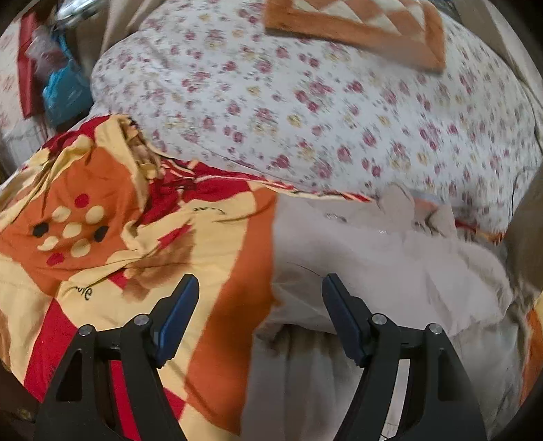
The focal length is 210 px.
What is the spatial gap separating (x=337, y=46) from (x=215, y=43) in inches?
9.81

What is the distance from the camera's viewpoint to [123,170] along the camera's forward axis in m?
0.293

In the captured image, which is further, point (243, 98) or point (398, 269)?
point (243, 98)

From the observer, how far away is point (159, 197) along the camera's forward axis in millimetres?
320

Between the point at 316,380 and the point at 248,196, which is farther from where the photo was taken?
the point at 248,196

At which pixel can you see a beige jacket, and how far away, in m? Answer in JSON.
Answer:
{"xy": [374, 264], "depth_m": 0.230}

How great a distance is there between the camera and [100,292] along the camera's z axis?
0.188 metres

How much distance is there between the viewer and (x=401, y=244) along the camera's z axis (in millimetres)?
262

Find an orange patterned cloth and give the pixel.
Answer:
[357,27]

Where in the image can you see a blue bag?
(64, 88)

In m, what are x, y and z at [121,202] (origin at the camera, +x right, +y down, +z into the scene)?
(-0.234, -0.028, 0.273)

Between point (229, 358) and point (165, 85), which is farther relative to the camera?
point (165, 85)

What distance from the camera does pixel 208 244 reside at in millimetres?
243

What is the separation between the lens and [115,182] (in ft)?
0.956

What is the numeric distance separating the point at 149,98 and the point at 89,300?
429mm

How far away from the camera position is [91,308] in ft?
0.558

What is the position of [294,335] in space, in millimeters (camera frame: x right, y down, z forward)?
(20, 96, 159)

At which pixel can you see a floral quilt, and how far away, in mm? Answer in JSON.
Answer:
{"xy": [323, 98], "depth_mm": 333}

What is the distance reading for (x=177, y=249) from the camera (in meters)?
0.228

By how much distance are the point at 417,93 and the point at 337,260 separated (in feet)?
1.278

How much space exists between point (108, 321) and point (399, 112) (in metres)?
0.557
